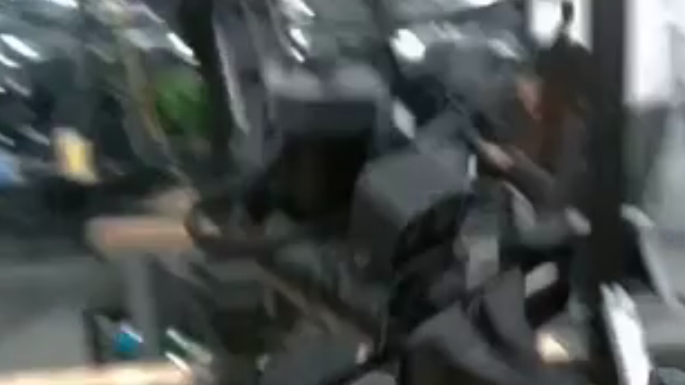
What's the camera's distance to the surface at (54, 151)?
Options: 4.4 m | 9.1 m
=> 4.4 m
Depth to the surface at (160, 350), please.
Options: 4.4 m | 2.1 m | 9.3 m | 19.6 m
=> 2.1 m
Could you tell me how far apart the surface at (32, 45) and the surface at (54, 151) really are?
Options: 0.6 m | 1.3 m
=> 0.6 m
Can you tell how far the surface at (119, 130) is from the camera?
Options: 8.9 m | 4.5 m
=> 4.5 m
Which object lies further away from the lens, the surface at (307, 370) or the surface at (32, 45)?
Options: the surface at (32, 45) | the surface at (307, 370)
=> the surface at (32, 45)
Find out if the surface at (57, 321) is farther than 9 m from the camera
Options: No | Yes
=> No
